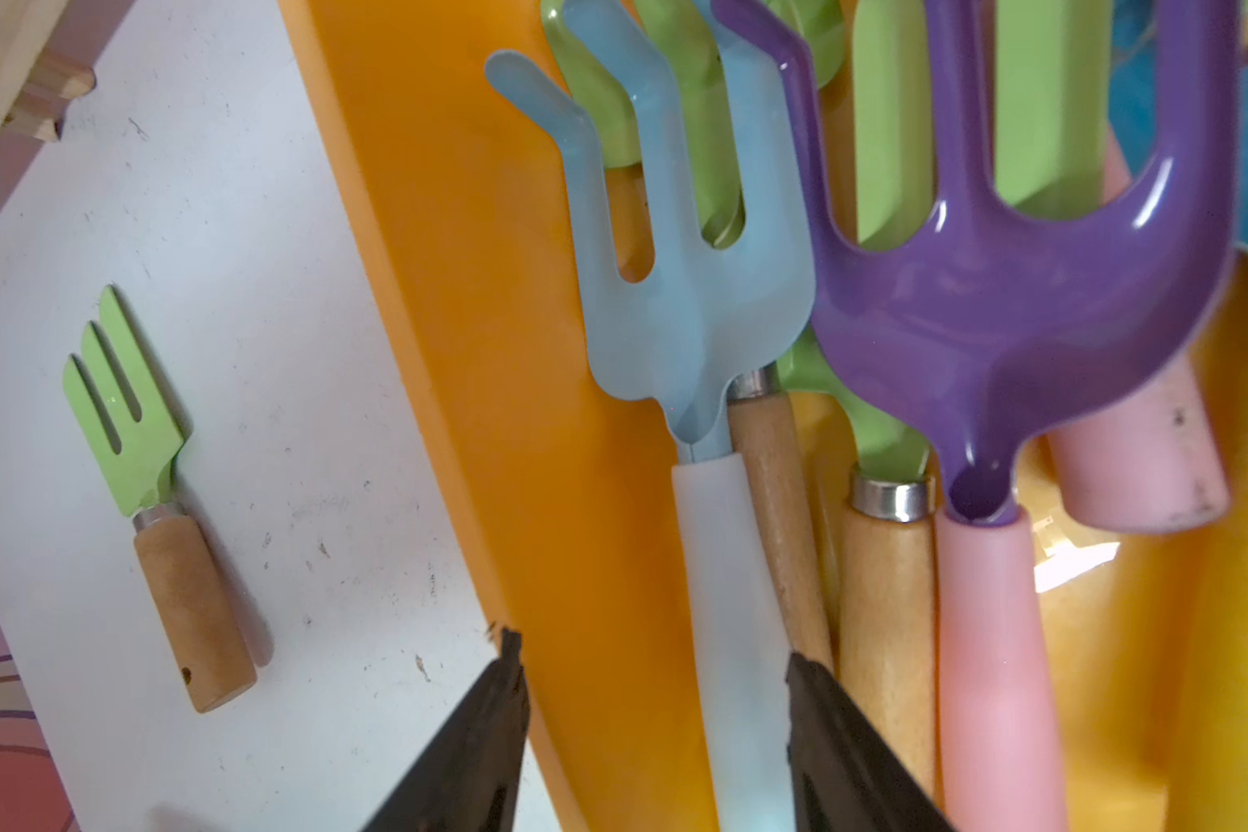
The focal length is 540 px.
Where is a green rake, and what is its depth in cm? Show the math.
Pixel: (126, 431)
Edges: (87, 325), (238, 694)
Apparent span = sqrt((238 - 87)^2 + (694 - 325)^2) = 399 px
Real span ≈ 18.8 cm
Depth = focal length * real span / apparent span = 540 * 18.8 / 399 = 25.4 cm
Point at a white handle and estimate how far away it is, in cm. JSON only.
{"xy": [745, 605], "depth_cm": 11.3}
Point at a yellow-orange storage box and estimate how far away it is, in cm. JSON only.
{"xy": [462, 245], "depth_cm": 11.7}
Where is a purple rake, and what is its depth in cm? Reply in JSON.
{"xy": [1004, 312], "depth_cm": 10.0}
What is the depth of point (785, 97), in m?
0.116
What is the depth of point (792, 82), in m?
0.115
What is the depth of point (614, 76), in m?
0.137
